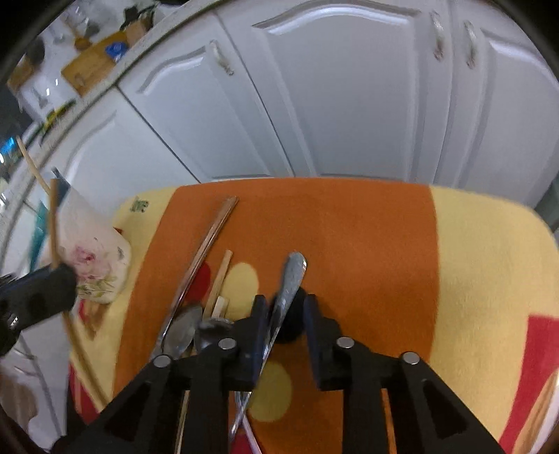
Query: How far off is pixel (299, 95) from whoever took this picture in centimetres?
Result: 40.2
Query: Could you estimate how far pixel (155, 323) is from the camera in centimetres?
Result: 16.0
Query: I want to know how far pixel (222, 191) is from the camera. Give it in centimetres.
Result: 20.0
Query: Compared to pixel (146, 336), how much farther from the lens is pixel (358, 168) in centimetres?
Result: 41.1
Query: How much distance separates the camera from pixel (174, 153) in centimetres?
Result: 72.5
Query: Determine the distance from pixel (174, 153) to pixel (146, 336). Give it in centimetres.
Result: 78.9
